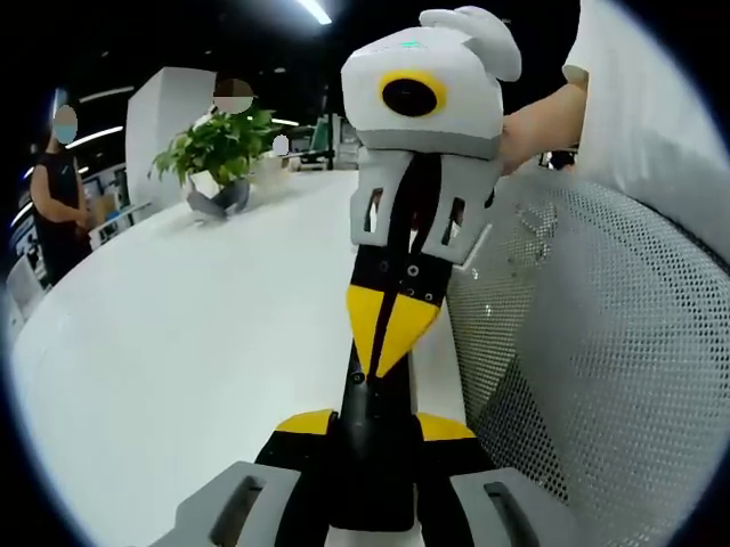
**Question:** Find the depth of point (556, 173). Use inches. Answer in JSON.
**Answer:** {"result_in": 6.4}

**Question:** Please tell me the depth of point (318, 132) as seen from the camera. Use inches. Answer in JSON.
**Answer:** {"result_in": 53.6}

**Question:** what is distance of point (537, 402) to the camera
Use inches. Answer in JSON.
**Answer:** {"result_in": 4.7}

**Question:** Figure out the depth difference between point (202, 130) and the closer point (486, 204)
Use inches. Answer in JSON.
**Answer:** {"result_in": 10.9}

